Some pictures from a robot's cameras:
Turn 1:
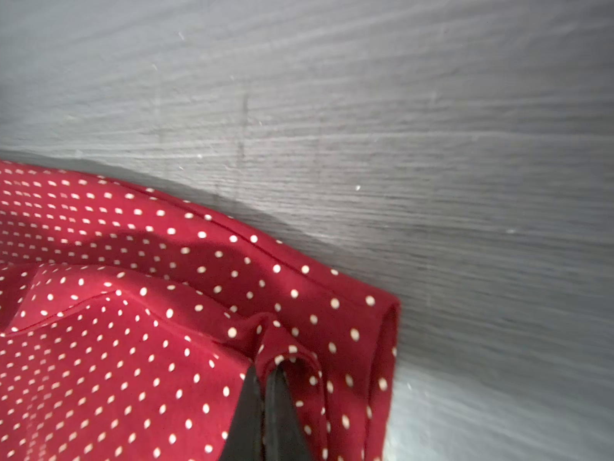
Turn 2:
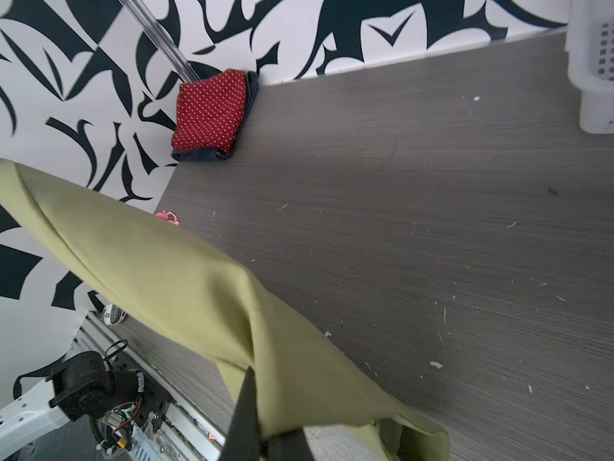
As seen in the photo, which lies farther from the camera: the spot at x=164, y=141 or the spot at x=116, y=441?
the spot at x=164, y=141

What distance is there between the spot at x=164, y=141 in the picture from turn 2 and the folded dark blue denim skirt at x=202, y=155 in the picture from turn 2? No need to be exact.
approx. 204 mm

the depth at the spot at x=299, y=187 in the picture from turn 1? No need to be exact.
approx. 123 mm

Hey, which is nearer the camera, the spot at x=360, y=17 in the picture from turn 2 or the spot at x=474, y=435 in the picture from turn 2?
the spot at x=474, y=435 in the picture from turn 2

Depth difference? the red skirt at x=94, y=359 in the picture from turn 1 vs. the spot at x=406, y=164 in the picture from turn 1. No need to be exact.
approx. 32 mm

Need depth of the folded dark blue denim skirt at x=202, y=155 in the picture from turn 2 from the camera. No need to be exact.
approx. 660 mm

